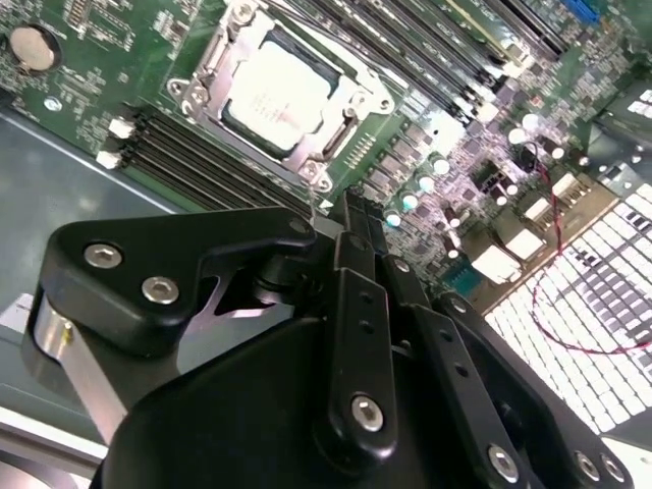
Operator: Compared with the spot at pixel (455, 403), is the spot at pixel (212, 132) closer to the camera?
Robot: no
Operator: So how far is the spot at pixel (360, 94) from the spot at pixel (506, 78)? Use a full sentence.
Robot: Taking depth into account, the spot at pixel (360, 94) and the spot at pixel (506, 78) are 7.0 centimeters apart.
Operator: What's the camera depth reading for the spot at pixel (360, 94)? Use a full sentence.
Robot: The spot at pixel (360, 94) is at a depth of 20.3 centimeters.
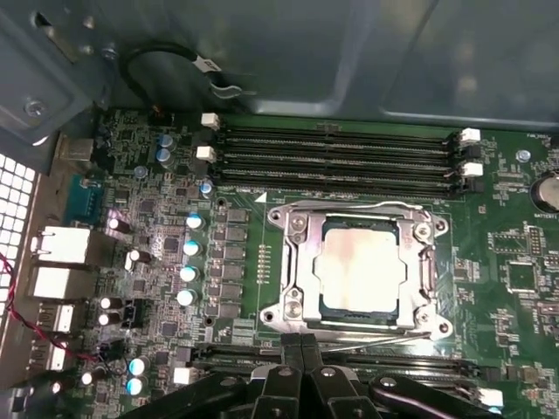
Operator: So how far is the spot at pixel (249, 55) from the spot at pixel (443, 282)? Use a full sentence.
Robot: Taking depth into account, the spot at pixel (249, 55) and the spot at pixel (443, 282) are 15.7 centimeters apart.
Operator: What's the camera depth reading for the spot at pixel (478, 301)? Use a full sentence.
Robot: The spot at pixel (478, 301) is at a depth of 18.8 centimeters.
